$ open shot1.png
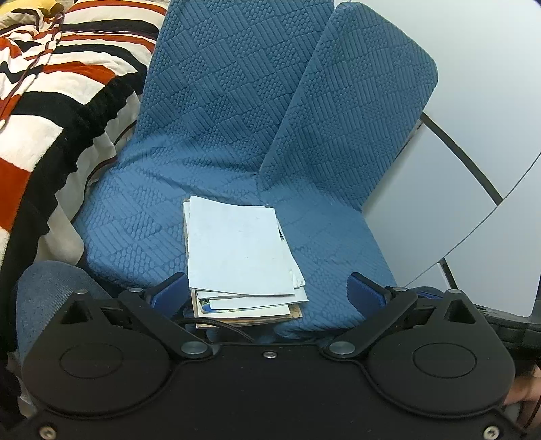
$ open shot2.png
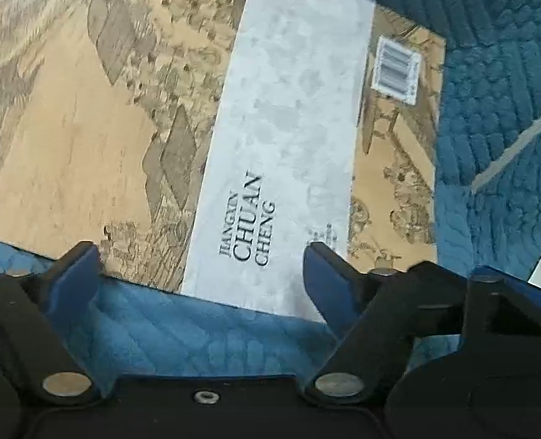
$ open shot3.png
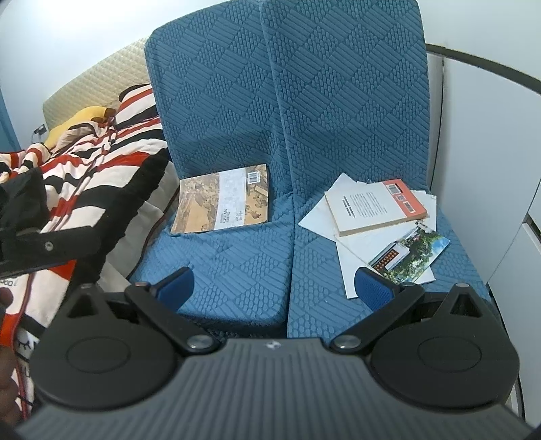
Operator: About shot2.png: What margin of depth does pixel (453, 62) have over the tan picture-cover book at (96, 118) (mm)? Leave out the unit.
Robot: 61
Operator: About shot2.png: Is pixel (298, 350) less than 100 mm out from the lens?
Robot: no
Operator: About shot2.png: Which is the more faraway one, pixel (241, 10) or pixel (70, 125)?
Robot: pixel (241, 10)
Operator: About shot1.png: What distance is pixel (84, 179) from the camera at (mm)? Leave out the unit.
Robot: 412
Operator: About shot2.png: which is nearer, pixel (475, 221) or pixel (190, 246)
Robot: pixel (190, 246)
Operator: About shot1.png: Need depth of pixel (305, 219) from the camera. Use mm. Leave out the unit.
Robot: 637
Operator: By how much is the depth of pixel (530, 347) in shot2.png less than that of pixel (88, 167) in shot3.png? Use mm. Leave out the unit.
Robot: 654
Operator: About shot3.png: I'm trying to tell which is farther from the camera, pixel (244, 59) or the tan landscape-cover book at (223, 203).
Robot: tan landscape-cover book at (223, 203)
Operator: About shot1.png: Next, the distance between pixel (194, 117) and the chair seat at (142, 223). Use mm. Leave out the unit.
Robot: 294
